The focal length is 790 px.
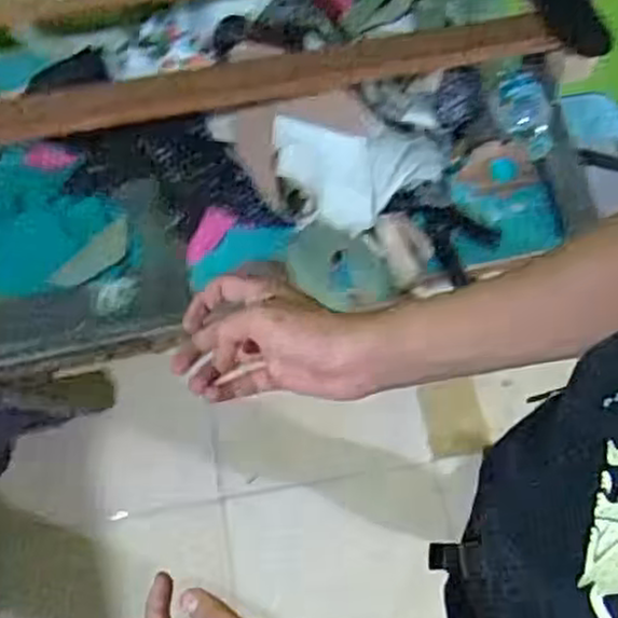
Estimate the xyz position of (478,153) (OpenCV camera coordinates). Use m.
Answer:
(0.226, -0.207, 1.045)

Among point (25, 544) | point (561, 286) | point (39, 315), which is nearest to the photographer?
point (561, 286)

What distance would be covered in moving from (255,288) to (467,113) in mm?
551

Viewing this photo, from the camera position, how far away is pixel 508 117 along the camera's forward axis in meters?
1.027

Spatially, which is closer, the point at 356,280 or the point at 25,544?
the point at 356,280

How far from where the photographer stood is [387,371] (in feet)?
1.732

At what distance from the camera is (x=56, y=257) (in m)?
0.977

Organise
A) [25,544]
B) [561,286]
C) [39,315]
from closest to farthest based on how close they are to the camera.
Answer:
[561,286] → [39,315] → [25,544]

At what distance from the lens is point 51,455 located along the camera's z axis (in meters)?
1.592

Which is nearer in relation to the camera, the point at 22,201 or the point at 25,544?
the point at 22,201

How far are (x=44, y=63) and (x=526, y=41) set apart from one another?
0.679 m

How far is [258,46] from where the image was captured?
94.2 cm

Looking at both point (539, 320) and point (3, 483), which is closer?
point (539, 320)

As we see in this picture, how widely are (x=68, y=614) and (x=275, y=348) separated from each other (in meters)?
1.170

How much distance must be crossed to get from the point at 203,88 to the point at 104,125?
0.347 ft

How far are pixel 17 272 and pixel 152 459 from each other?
705mm

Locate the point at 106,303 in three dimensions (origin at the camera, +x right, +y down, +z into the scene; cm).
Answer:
(-24.6, -0.7, 97.9)

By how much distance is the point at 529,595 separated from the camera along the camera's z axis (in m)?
0.451

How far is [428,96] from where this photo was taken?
0.967 meters

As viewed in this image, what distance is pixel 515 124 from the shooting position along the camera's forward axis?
1.034m

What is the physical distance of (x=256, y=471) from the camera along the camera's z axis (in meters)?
1.548

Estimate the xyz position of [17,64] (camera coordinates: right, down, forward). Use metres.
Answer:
(-0.404, -0.341, 1.119)

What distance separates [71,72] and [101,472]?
31.58 inches
